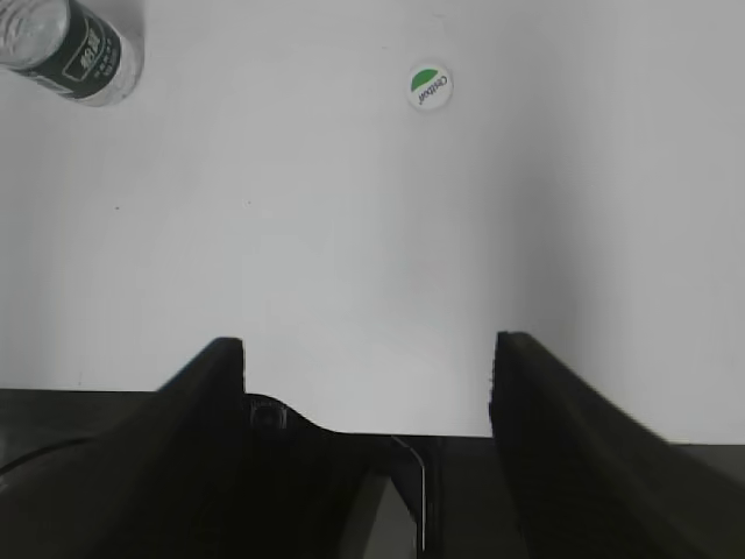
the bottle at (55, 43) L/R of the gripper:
left
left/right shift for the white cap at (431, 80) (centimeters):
right 4.7
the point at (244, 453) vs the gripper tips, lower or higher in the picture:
lower
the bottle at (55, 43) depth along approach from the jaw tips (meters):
0.260
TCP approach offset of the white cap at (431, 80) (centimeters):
30.0
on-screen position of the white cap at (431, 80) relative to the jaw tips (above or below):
above
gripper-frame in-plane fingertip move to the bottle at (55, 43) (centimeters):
left 17.7, up 4.8
